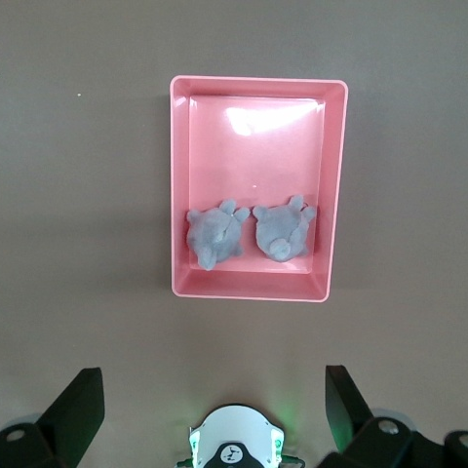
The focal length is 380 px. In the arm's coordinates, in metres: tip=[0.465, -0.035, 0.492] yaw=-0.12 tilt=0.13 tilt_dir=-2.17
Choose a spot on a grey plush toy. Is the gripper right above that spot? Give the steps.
Grey plush toy: pixel (214, 234)
Spot straight below the gripper: (246, 203)
Offset right in the image ≈ -0.049 m
Offset up in the image ≈ -0.037 m
Image right, in the arm's axes = (cos(yaw), sin(yaw)) = (cos(-0.12), sin(-0.12)) = (0.993, -0.120)
Image up, in the arm's axes = (-sin(yaw), cos(yaw)) = (0.120, 0.993)
Move = offset right · image right + offset up · image up = -0.049 · (0.993, -0.120) + (-0.037) · (0.120, 0.993) = (-0.053, -0.031) m
Goal = tip + move = (0.465, -0.035) + (-0.053, -0.031) = (0.412, -0.066) m
Distance to move = √((-0.053)² + (-0.031)²) = 0.061 m
Lined up (within 0.02 m)? 0.061 ≥ 0.02, so no
